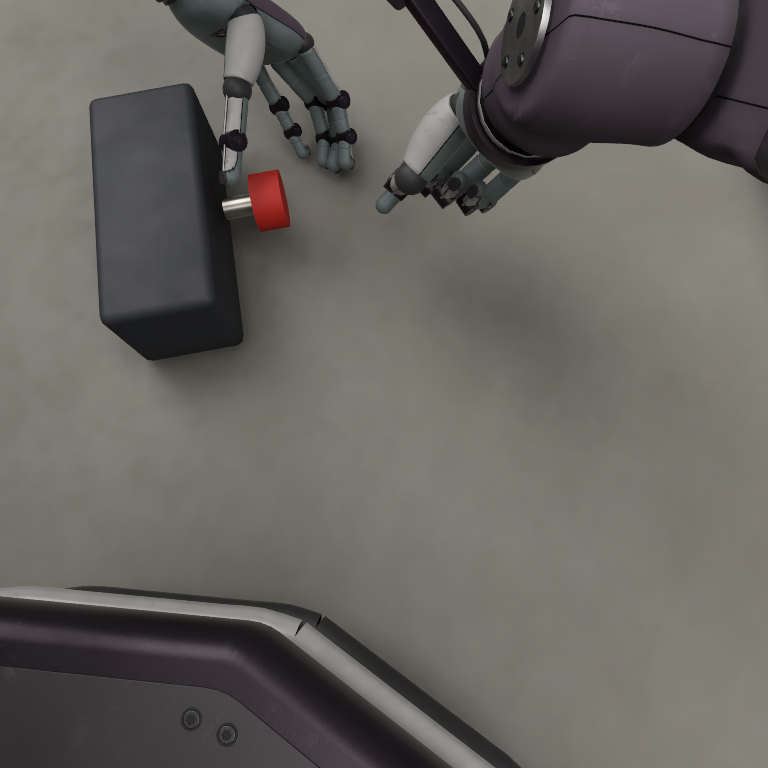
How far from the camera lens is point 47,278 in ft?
1.987

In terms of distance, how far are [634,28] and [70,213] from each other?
55.1 centimetres

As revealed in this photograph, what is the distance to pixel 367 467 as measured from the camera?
0.540 meters

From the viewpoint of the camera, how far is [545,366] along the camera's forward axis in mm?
558

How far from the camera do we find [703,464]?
1.731ft

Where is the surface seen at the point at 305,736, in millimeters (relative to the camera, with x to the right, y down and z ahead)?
(-31, 137, 254)

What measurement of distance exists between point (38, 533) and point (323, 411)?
25.4 cm

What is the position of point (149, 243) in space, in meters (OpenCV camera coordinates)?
(-0.181, -0.108, 0.503)

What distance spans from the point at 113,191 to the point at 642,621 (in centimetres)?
53.1

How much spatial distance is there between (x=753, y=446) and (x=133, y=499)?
511 mm

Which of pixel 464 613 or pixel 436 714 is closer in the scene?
pixel 436 714

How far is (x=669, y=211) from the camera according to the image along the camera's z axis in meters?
0.595

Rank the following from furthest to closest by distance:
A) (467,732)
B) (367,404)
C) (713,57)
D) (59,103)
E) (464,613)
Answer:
(59,103) → (367,404) → (464,613) → (467,732) → (713,57)

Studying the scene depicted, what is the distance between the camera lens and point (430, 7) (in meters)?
0.322

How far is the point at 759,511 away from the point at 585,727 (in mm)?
216

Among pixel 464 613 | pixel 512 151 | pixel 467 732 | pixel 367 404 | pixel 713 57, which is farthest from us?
pixel 367 404

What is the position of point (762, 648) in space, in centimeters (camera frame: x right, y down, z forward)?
(28.3, 19.7, 48.6)

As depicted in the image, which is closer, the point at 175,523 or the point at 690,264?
the point at 175,523

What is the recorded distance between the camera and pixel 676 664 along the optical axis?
0.486m

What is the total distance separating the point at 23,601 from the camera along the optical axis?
0.289 metres

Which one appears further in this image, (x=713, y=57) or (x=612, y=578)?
(x=612, y=578)

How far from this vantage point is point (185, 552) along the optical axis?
527 millimetres

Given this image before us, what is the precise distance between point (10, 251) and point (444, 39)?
48.1 centimetres
